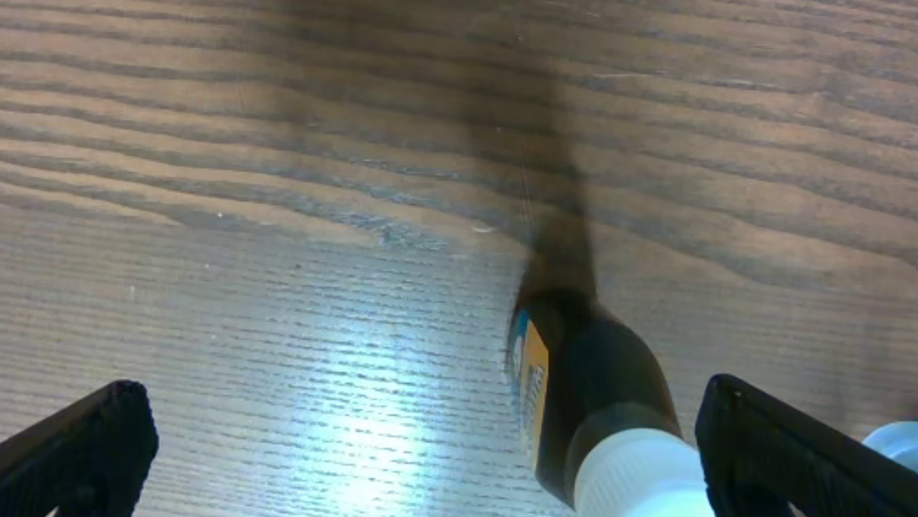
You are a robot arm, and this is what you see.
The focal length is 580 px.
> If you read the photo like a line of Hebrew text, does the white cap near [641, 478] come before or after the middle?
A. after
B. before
B
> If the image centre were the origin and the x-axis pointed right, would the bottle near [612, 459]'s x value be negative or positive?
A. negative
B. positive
B
